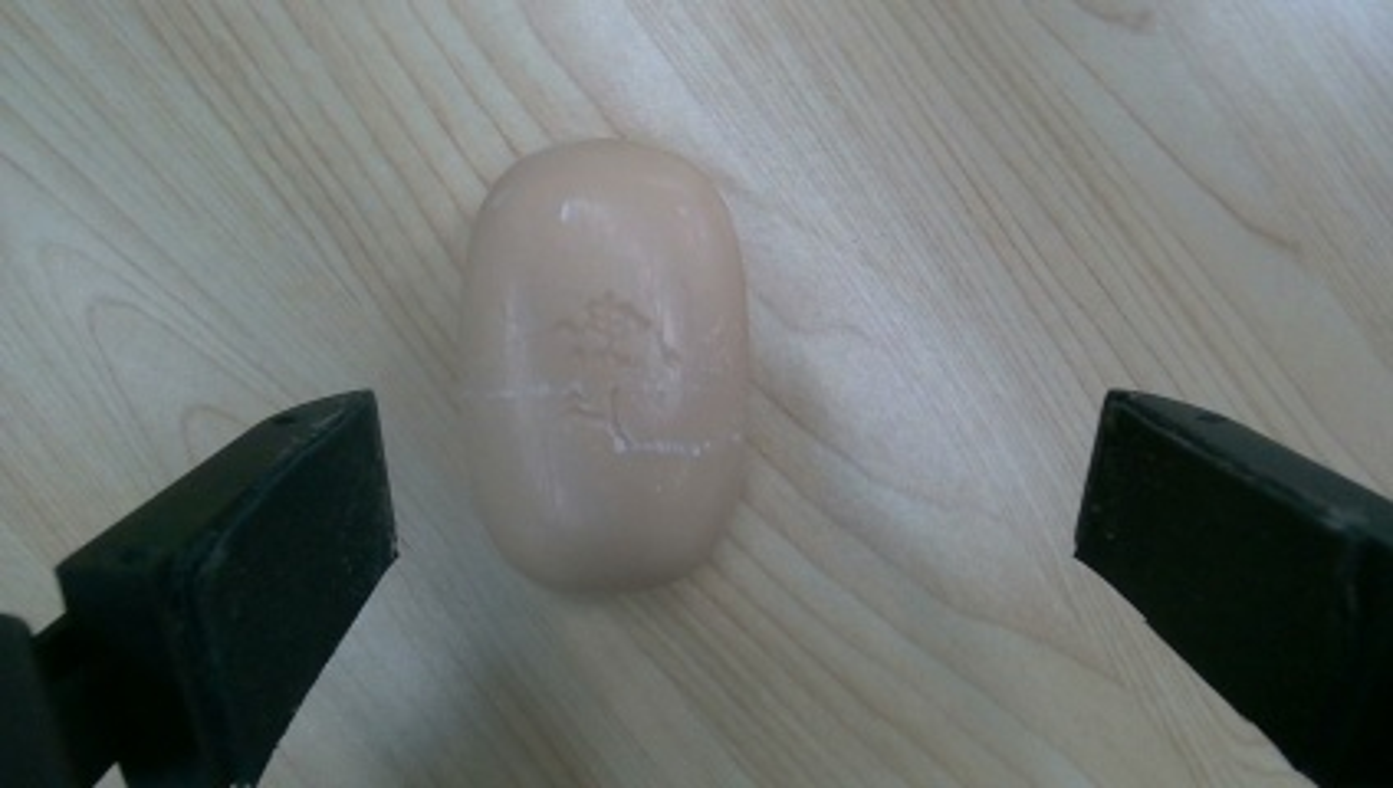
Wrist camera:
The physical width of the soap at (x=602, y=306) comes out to 5.5 cm.
